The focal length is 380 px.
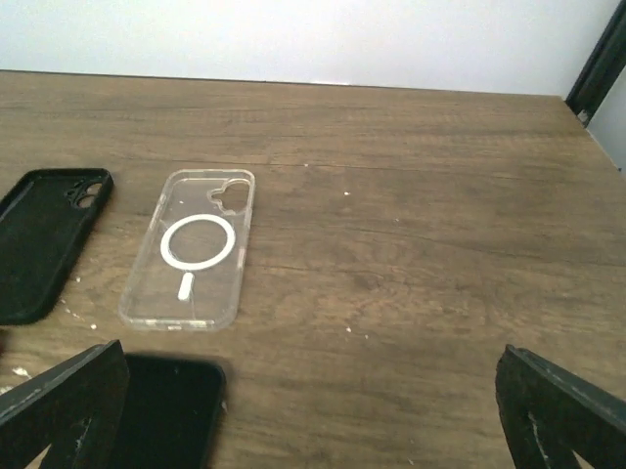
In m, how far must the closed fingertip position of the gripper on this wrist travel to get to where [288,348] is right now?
0.145

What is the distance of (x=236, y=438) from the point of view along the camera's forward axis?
20.0cm

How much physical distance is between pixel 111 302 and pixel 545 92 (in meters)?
0.568

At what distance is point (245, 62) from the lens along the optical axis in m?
0.505

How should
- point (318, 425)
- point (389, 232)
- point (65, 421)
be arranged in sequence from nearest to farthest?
point (65, 421) < point (318, 425) < point (389, 232)

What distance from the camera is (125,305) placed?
0.830ft

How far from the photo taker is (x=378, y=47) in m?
0.482

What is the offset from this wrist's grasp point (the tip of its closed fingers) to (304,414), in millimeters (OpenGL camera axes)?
(-5, -65, -113)

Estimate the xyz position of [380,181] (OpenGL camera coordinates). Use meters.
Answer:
(0.064, 0.049, -0.348)

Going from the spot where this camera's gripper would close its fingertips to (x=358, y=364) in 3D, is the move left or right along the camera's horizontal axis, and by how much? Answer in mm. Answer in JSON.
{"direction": "right", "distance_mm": 27}

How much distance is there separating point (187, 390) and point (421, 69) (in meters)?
0.469

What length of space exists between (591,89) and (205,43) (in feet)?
1.627

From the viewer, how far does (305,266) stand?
0.280 m

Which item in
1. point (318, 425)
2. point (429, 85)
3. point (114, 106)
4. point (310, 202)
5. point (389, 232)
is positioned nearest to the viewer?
point (318, 425)

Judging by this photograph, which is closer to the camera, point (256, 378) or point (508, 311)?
point (256, 378)

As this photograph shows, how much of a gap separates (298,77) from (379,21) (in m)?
0.123

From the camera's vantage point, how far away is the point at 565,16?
0.442 m

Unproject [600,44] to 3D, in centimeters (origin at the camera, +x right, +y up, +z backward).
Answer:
(34.9, 23.0, -45.7)

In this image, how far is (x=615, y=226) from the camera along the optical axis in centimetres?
31.3

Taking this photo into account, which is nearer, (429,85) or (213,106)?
(213,106)

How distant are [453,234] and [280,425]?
19.4cm

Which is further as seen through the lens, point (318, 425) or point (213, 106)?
point (213, 106)

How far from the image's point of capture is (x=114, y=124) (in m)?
0.408

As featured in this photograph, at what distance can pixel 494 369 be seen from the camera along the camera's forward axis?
227mm

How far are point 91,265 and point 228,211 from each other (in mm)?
108

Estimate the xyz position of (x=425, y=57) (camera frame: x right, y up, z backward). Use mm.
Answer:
(147, 228, -486)

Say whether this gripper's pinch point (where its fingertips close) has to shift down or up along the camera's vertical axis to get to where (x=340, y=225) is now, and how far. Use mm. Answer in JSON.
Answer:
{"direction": "up", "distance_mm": 42}
